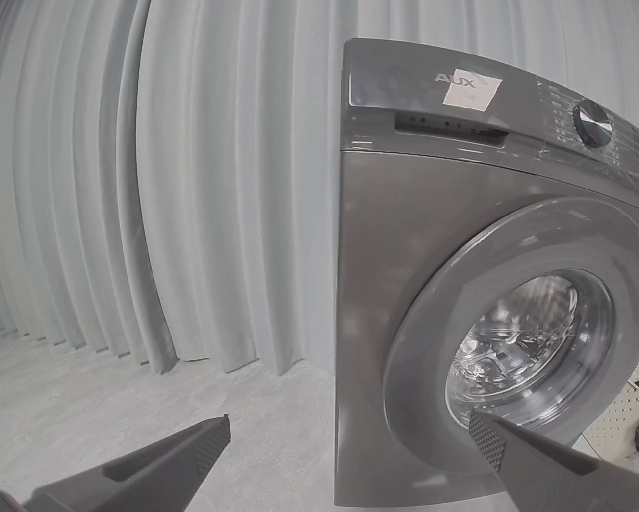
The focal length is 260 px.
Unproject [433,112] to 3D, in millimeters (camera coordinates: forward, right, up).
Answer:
(215, 104, 139)

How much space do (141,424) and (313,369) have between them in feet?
2.158

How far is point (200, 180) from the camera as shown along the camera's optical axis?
29.97 inches

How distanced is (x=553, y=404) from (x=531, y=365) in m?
0.098

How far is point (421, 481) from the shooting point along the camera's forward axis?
0.366m

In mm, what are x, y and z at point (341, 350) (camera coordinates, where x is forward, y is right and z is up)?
(304, 26, -117)

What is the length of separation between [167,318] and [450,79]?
3.588 ft

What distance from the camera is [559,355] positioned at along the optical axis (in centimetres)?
33.6

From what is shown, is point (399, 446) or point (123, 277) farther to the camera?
point (123, 277)

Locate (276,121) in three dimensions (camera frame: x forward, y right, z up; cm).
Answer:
(72.8, -13.2, 40.1)

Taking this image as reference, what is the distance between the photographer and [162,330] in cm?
90.9

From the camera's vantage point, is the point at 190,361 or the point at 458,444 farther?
the point at 190,361

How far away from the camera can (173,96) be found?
74.2 centimetres

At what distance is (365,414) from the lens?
12.83 inches

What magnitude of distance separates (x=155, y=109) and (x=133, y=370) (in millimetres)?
1018

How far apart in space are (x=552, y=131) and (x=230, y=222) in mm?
836

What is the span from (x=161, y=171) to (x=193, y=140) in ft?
0.576

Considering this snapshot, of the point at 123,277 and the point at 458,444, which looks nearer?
the point at 458,444

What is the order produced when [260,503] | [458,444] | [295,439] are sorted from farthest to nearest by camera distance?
[295,439], [260,503], [458,444]

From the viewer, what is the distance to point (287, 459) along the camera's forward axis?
0.568m

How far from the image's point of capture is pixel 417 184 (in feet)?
0.804

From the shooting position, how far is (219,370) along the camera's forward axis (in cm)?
94.0

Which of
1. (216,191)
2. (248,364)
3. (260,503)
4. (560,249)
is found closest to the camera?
(560,249)
